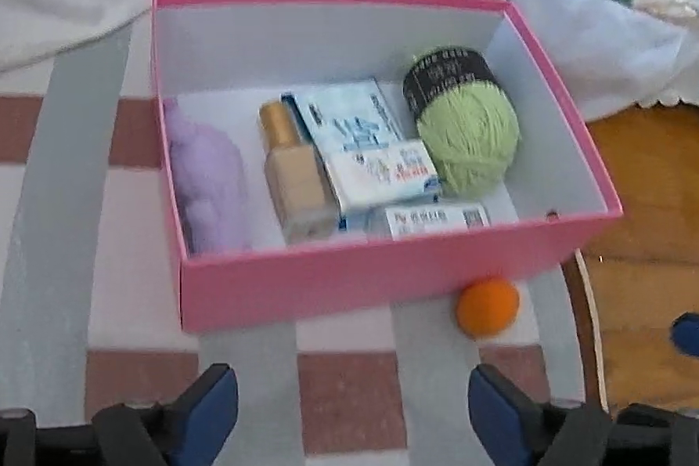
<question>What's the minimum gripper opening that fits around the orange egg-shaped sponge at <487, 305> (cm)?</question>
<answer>Approximately 4.6 cm.</answer>
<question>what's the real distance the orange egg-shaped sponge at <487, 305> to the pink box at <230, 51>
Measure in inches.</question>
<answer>Approximately 10.3 in.</answer>
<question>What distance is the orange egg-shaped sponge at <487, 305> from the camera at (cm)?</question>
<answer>Approximately 39.0 cm.</answer>
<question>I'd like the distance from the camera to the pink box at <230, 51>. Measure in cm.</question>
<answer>Approximately 41.3 cm.</answer>
